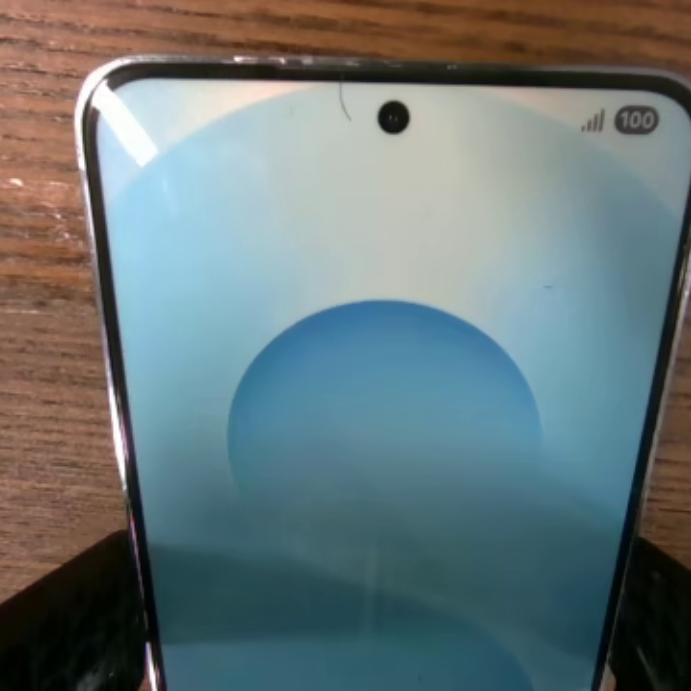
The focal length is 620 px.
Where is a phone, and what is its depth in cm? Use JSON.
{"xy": [396, 231], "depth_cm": 7.2}
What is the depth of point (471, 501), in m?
0.084
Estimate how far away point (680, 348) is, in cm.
8.7
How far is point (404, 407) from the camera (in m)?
0.080
